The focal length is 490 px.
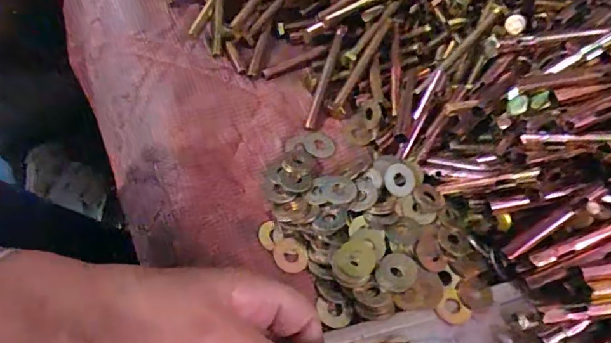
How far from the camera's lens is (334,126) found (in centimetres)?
40.8

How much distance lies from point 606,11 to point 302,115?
254mm

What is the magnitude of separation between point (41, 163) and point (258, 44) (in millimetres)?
618

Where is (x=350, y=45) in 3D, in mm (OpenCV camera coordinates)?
(40, -111, 434)

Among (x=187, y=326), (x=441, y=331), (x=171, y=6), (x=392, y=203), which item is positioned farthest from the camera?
(x=171, y=6)

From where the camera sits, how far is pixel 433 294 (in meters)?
0.319

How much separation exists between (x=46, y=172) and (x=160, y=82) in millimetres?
598

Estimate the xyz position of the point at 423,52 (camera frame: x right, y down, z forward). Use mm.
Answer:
(109, -110, 452)

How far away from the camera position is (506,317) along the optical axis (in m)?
0.323

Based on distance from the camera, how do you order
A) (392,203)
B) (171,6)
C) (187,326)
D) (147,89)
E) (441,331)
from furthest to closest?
(171,6), (147,89), (392,203), (441,331), (187,326)

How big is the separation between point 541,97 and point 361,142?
0.135 m

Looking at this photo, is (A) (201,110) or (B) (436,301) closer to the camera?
(B) (436,301)

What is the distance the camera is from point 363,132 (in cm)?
40.4

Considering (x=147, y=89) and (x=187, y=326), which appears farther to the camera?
(x=147, y=89)

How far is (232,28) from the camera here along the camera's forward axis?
0.418 m

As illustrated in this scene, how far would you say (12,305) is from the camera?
0.724 ft

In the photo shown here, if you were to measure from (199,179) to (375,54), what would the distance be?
0.621ft

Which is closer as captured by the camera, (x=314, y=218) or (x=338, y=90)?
(x=314, y=218)

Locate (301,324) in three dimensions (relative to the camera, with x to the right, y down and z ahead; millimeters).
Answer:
(-2, 80, 259)

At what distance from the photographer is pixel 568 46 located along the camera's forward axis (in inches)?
14.32

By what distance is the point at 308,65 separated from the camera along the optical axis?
0.430m

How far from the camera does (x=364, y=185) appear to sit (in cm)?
36.1

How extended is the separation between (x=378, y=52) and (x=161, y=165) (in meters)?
0.209
